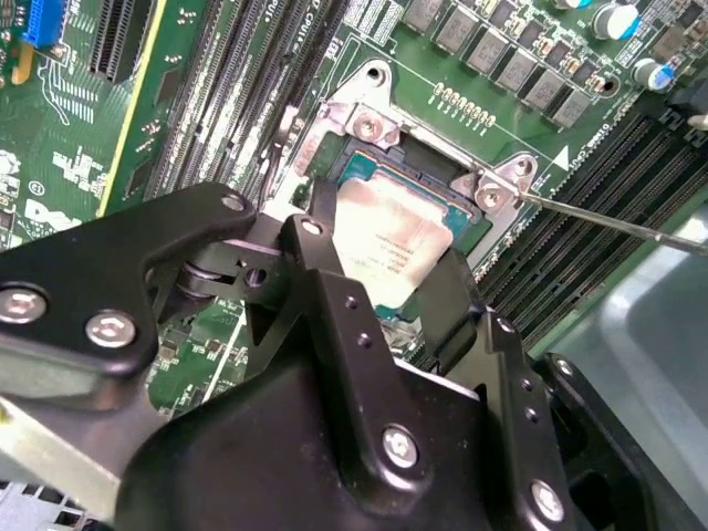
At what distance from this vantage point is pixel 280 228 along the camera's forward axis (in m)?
0.113

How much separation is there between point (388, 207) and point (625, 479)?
3.62 inches

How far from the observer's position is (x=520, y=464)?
71 millimetres

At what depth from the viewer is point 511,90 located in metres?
0.124

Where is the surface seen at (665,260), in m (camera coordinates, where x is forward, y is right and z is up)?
(0.157, 0.113, 0.001)

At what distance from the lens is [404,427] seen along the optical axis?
0.211 ft

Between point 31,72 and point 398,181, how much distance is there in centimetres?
11.5

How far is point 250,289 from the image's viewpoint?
106 millimetres

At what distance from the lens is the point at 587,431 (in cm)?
9.6

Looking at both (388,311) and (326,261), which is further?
(388,311)

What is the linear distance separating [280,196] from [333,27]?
54mm

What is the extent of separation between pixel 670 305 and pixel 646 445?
0.049m

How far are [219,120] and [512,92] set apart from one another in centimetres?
8.7

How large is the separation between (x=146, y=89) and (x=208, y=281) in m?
0.048

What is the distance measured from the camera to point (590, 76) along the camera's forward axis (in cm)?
12.7

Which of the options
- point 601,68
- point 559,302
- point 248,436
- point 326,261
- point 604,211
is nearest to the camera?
point 248,436

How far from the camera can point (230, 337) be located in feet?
0.607

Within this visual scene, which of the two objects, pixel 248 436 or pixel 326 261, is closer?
pixel 248 436

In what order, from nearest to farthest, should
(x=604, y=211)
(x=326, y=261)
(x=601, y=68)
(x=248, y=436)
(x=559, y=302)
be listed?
(x=248, y=436) < (x=326, y=261) < (x=601, y=68) < (x=604, y=211) < (x=559, y=302)

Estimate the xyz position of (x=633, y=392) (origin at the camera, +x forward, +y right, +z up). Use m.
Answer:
(0.146, 0.095, -0.043)

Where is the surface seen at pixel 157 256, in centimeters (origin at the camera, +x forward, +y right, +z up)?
(7.9, -3.5, 0.1)

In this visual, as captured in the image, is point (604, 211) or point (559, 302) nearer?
point (604, 211)

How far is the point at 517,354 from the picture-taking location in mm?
100
